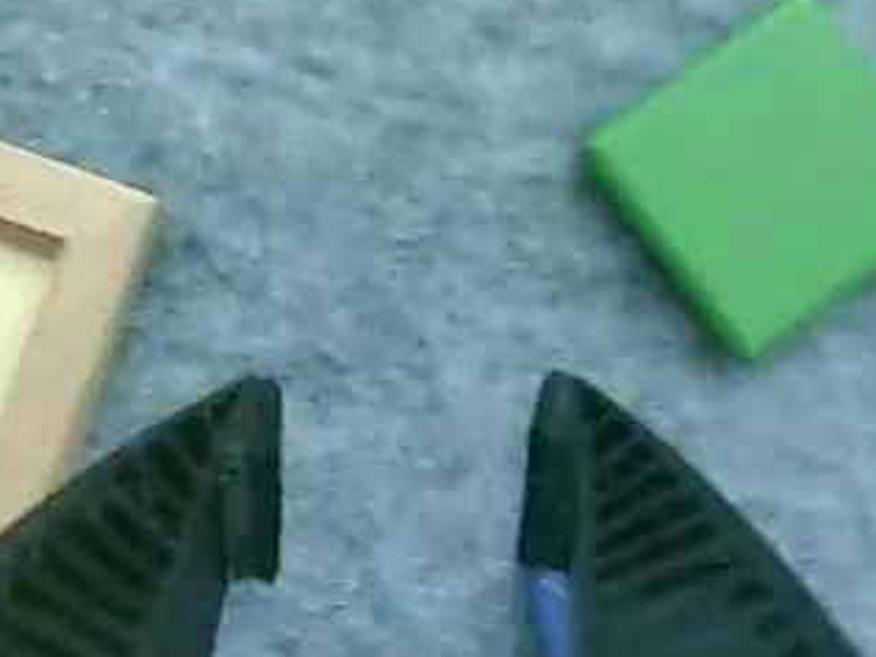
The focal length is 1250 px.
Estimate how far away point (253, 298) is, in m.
0.172
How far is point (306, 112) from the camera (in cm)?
17.4
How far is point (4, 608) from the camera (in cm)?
9.2
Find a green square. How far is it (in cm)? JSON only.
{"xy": [769, 173], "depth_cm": 16.0}
